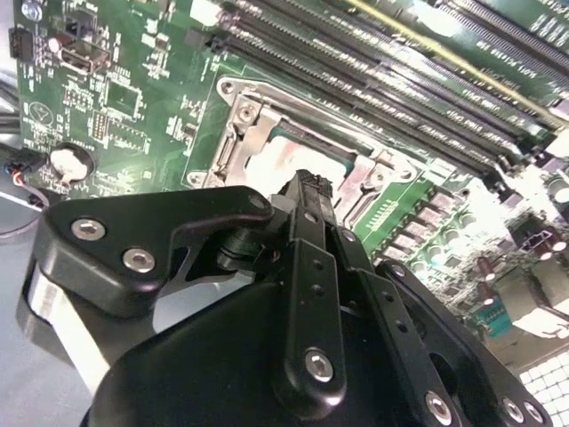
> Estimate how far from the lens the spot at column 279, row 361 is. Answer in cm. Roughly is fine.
6 cm
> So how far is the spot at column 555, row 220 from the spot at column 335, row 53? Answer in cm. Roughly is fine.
14 cm
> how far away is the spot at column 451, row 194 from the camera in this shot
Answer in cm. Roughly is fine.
17 cm
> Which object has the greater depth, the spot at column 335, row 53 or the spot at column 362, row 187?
the spot at column 362, row 187
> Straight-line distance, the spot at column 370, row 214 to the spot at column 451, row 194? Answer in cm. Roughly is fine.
4 cm
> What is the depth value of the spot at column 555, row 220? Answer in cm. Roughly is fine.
18 cm
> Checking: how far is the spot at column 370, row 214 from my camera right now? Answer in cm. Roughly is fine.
19 cm
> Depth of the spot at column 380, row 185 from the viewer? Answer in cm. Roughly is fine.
17 cm
